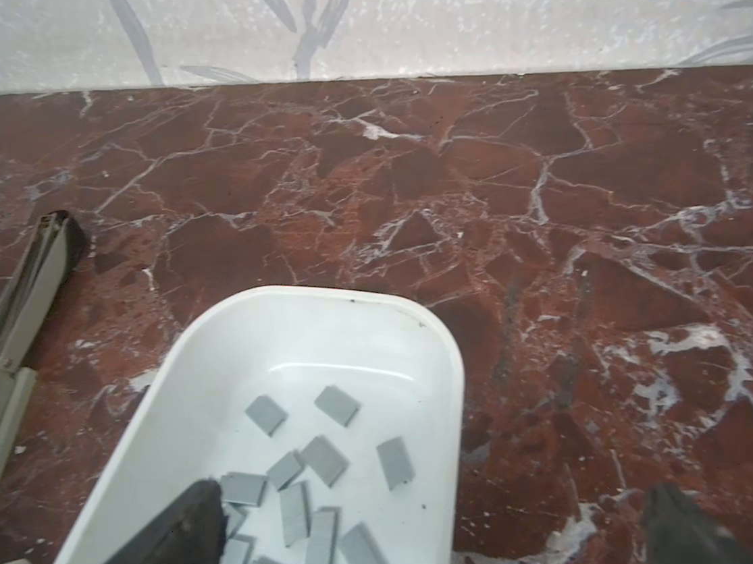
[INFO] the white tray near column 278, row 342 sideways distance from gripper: 9 cm to the left.
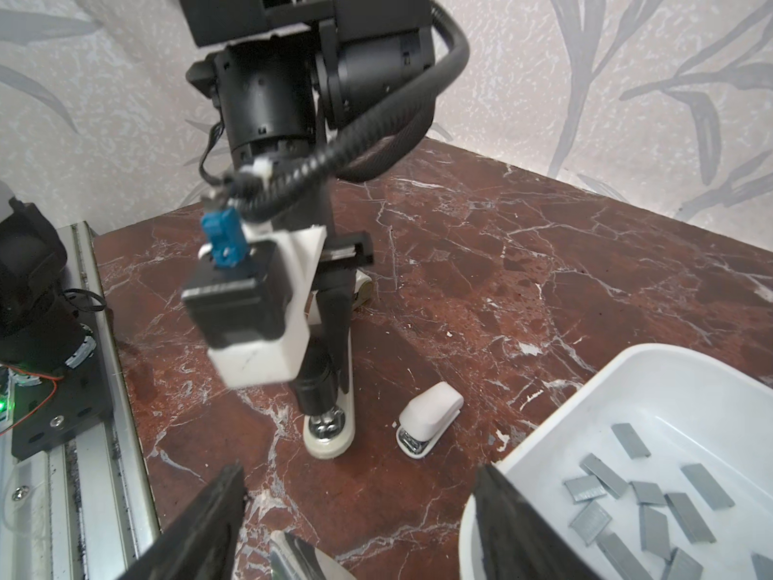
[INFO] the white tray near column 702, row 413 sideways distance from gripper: 26 cm to the right.
